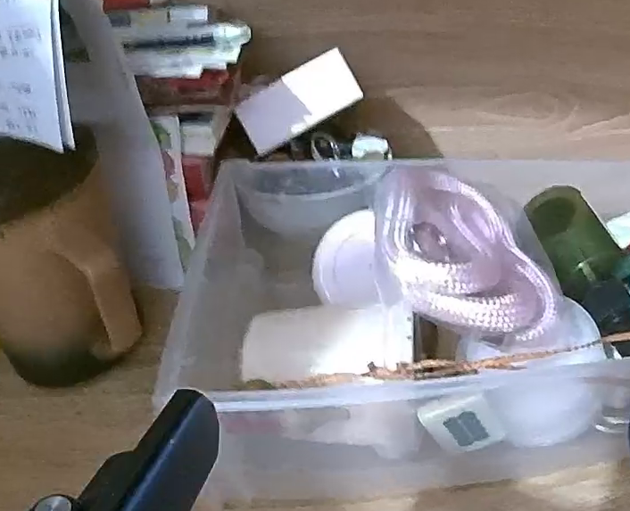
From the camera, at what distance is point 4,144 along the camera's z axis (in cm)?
25.2

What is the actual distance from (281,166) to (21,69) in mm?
149

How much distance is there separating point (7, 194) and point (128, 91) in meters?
0.075

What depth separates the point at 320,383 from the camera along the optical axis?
0.635ft

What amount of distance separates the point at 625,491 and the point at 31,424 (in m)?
0.289

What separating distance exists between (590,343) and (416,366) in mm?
73

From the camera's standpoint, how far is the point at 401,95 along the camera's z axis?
0.387 metres

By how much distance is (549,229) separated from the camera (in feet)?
0.774

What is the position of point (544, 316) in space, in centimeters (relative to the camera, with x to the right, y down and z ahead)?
(8.7, 2.4, 19.5)

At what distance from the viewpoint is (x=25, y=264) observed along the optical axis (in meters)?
0.219

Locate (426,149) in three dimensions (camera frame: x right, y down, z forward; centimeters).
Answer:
(8.5, -8.2, 41.1)

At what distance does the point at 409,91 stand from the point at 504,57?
0.077m

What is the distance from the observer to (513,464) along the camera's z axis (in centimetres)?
20.4

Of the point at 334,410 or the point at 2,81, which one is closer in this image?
the point at 334,410

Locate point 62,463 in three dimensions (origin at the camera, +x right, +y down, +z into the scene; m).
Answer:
(-0.127, 0.098, 0.233)

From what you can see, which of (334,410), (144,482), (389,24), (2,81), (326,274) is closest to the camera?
(144,482)

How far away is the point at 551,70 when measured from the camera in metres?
0.376

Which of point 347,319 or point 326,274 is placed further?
point 326,274

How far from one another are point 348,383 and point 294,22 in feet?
0.865

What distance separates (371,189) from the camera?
303 millimetres

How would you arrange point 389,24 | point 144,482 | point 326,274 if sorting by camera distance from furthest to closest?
1. point 389,24
2. point 326,274
3. point 144,482

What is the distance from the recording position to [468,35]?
0.361 metres

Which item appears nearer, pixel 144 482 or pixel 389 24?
pixel 144 482
